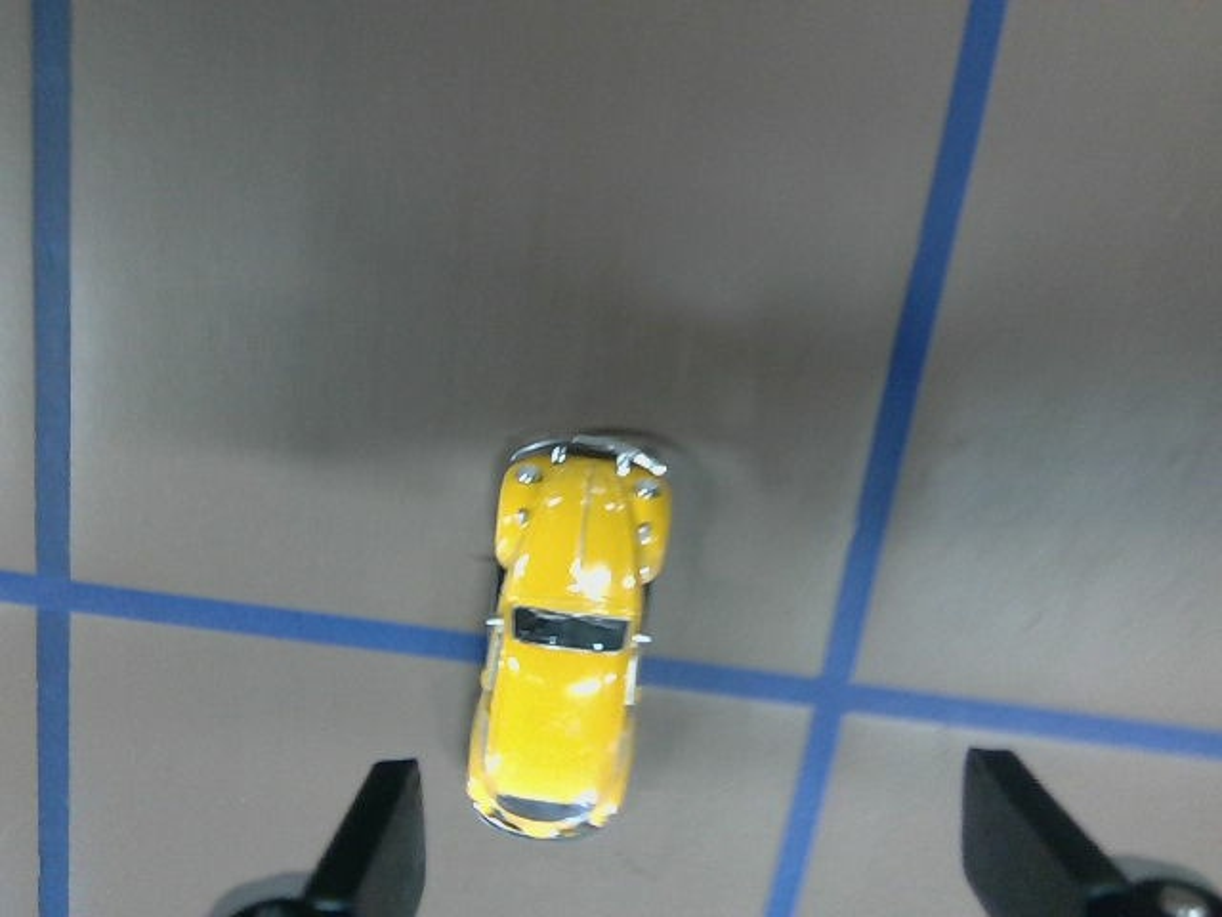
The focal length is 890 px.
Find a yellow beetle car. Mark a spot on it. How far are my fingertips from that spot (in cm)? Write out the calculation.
Where the fingertips would meet: at (684, 779), depth ~ 16.0 cm
Yellow beetle car: at (583, 507), depth ~ 22.6 cm
Forward = object depth - fingertip depth = 22.6 - 16.0 = 6.6 cm
Right of the fingertips ~ -2.1 cm
Down from the fingertips ~ -4.6 cm
Total distance = sqrt(forward**2 + right**2 + down**2) = sqrt(6.6**2 + (-2.1)**2 + (-4.6)**2) = 8.3 cm
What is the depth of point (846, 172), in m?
0.238
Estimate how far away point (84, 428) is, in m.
0.253
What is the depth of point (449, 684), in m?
0.273
